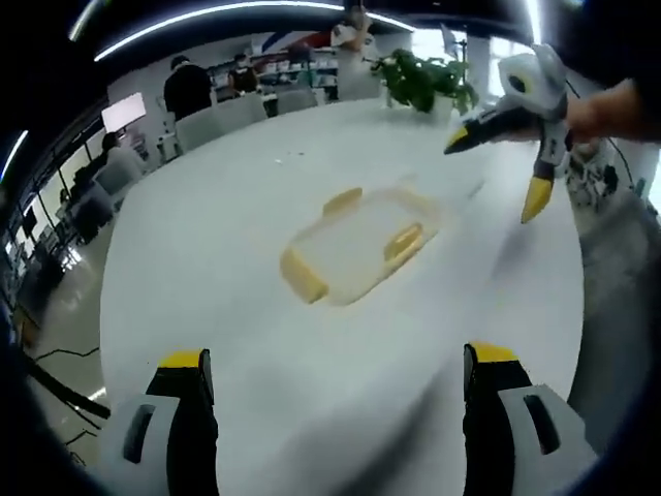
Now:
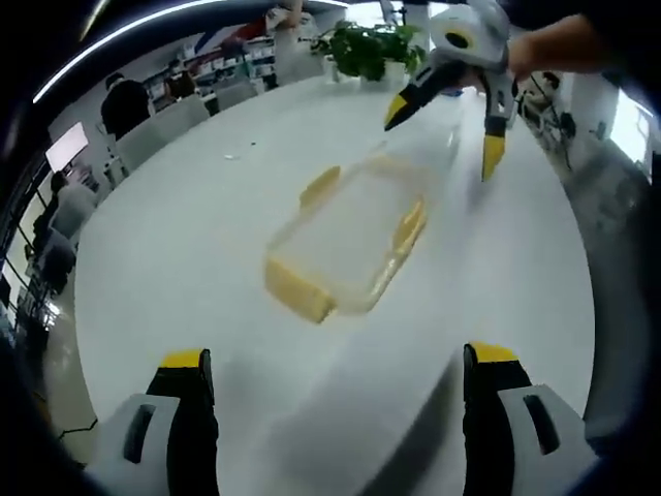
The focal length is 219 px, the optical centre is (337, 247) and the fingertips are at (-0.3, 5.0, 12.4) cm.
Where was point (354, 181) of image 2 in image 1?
[374, 202]
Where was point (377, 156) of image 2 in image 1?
[403, 185]
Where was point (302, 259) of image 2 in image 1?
[313, 256]
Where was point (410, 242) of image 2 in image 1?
[401, 259]
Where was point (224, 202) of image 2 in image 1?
[265, 198]
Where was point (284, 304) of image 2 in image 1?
[290, 286]
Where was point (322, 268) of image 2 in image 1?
[327, 265]
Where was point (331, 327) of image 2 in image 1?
[319, 309]
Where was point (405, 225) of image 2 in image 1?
[397, 244]
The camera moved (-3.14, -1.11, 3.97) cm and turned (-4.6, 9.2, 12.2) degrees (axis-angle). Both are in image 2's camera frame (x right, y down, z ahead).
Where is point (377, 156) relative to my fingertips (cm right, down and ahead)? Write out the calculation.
In image 1: (403, 185)
Lens distortion: small
Corrected for the turn = (403, 185) rotated by (4.6, -9.2, -12.2) degrees = (351, 159)
Shift in x = 351 - 377 = -26 px
Pixels from centre = 351 - 337 = 14 px
Depth = (focal length * move right - pixels from centre * move ahead) / shift = (219 * (-3.14) - 14 * 3.97) / (-26) = (-687.66 - 55.58) / (-26) = -743.24 / (-26) = 28.6 cm
Right of the camera: about 5.6 cm
Down from the camera: about -12.8 cm
Offset = (right, down, depth) - fingertips = (5.6, -12.8, 28.6) - (-0.3, 5.0, 12.4) = (5.9, -17.8, 16.2) cm
Between the fingers? no
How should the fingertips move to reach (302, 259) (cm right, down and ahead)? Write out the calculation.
In image 1: (313, 256)
Lens distortion: small
Corrected for the turn = (313, 256) rotated by (4.6, -9.2, -12.2) degrees = (277, 247)
Shift in x = 277 - 302 = -25 px
Pixels from centre = 277 - 337 = -60 px
Depth = (focal length * move right - pixels from centre * move ahead) / shift = (219 * (-3.14) - (-60) * 3.97) / (-25) = (-687.66 - (-238.2)) / (-25) = -449.46 / (-25) = 18.0 cm
Right of the camera = (x - centre x) * depth / focal length = (302 - 337) * 18.0 / 219 = -2.9 cm
Down from the camera = (y - centre y) * depth / focal length = (259 - 247) * 18.0 / 219 = 1.0 cm
Offset = (right, down, depth) - fingertips = (-2.9, 1.0, 18.0) - (-0.3, 5.0, 12.4) = (-2.6, -4.0, 5.6) cm
Between the fingers? no
